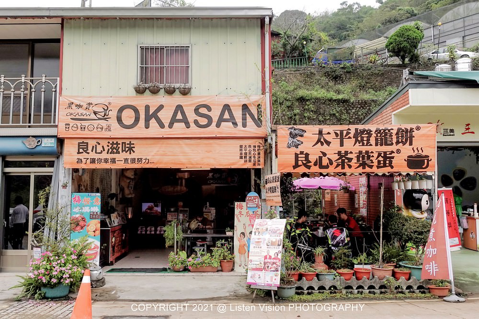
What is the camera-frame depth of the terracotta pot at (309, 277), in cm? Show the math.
Edges: (300, 273), (316, 273)
Real span across the line of sight ≈ 32.9 cm
Apparent span = 316 − 300 = 16 px
Focal length ≈ 370 px
Distance = focal length × real span / apparent span = 370 × 32.9 / 16 = 760.8 cm
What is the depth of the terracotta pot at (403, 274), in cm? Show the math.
Edges: (393, 274), (410, 276)
Real span across the line of sight ≈ 35.1 cm
Apparent span = √((410 − 393)² + (276 − 274)²) = 17 px
Distance = focal length × real span / apparent span = 370 × 35.1 / 17 = 763.9 cm
